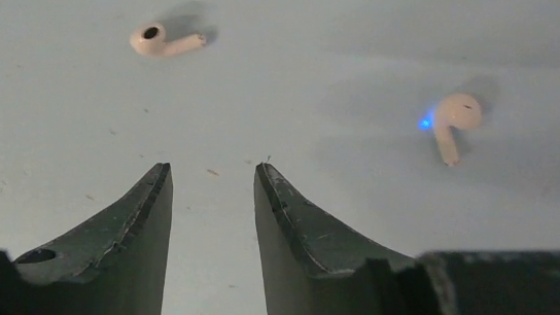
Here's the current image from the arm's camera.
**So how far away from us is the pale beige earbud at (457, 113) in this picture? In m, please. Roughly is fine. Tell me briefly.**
0.19 metres.

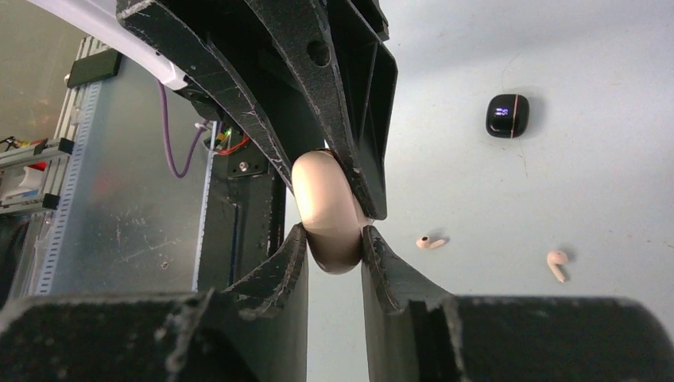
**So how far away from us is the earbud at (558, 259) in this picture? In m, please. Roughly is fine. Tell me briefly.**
0.34 metres.

